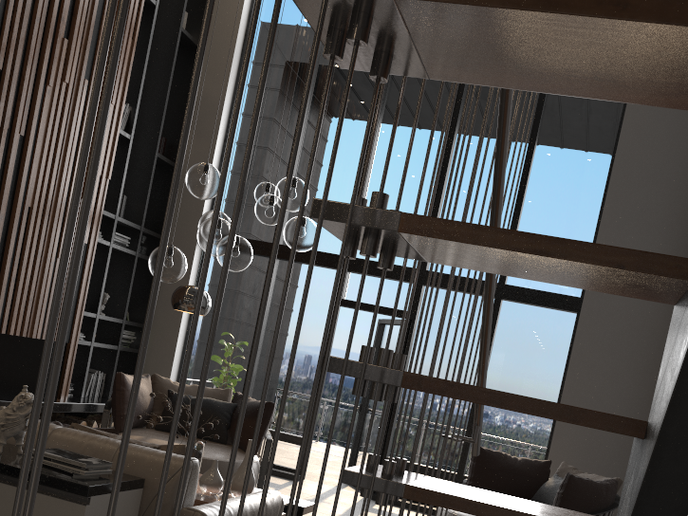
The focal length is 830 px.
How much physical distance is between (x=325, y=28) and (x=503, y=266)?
44 cm

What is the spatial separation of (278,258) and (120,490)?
6391mm

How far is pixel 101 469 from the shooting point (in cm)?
320

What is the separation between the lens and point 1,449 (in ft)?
10.7

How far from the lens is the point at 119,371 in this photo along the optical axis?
376 inches

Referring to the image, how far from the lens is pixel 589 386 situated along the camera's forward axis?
26.7 feet

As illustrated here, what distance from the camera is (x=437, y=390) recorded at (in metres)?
1.41

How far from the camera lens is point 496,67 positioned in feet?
3.81

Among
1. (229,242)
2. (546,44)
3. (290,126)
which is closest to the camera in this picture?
(229,242)

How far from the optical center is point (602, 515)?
241 inches

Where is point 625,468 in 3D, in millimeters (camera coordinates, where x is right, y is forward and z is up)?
(2785, 7886, -2043)

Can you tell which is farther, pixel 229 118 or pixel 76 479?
pixel 229 118

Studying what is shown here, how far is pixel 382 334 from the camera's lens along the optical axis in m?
9.68

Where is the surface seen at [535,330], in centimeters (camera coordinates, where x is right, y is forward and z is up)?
(200, 865, -75)

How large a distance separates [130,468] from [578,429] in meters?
5.76

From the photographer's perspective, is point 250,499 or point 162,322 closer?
point 250,499

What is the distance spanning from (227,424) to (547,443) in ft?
10.9

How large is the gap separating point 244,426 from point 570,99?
4.80 metres

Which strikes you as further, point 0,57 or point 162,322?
point 162,322

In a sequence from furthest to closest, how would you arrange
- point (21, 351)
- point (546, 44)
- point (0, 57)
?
point (21, 351) → point (0, 57) → point (546, 44)

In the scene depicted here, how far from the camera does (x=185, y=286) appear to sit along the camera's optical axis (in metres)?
6.73

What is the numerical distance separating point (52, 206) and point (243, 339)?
2.75 meters

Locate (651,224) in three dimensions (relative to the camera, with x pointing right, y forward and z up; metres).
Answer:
(3.02, 8.27, 0.33)
